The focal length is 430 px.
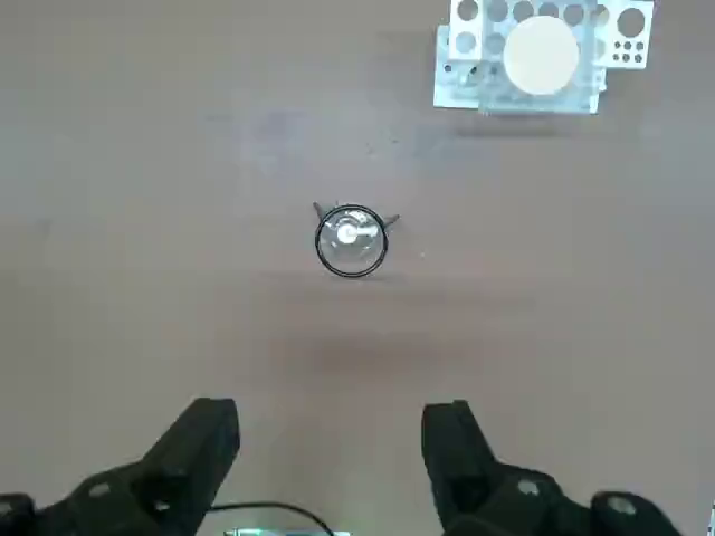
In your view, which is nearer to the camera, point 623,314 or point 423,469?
point 623,314

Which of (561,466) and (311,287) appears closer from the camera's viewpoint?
(311,287)

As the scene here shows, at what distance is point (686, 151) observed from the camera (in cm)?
58.5

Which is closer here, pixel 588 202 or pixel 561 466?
pixel 588 202

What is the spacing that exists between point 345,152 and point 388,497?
52.9 centimetres

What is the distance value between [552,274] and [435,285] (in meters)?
0.168

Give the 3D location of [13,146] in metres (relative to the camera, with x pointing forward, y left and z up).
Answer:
(0.579, 0.469, 0.170)

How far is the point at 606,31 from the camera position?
471mm

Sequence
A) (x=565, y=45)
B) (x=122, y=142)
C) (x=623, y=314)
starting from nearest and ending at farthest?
(x=565, y=45)
(x=122, y=142)
(x=623, y=314)

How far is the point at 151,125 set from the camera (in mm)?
575

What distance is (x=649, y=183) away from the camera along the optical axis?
23.34 inches

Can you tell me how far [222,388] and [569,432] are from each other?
531mm

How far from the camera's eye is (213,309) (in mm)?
620

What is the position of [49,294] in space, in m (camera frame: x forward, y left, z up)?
(0.614, 0.446, -0.031)

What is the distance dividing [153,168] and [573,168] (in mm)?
574

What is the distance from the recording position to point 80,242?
1.974 feet

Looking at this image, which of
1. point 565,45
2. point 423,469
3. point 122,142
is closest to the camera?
point 565,45

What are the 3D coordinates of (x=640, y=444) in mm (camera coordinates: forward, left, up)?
(663, -433, -267)

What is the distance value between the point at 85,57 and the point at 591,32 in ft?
2.037

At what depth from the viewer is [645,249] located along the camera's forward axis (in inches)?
23.99

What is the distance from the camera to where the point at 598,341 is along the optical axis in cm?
63.3

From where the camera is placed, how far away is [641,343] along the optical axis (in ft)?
2.079

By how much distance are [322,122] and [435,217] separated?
0.200m
